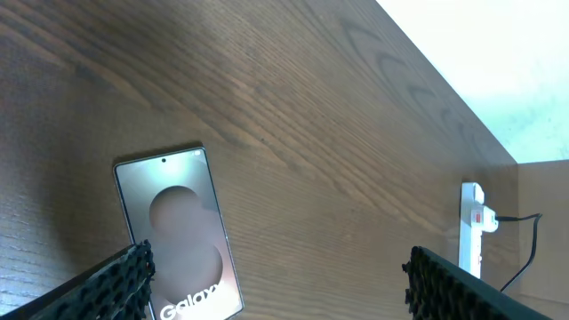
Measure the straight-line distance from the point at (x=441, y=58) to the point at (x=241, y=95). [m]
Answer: Straight-line distance, the point at (x=441, y=58) to the point at (x=241, y=95): 0.494 m.
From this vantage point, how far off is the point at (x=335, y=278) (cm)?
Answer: The point at (x=335, y=278) is at a depth of 37.5 cm.
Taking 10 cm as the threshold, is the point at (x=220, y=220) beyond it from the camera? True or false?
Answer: True
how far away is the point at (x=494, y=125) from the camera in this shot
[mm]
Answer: Along the camera's viewing axis, the point at (x=494, y=125) is 795 mm out.
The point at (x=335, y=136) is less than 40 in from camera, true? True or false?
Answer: True
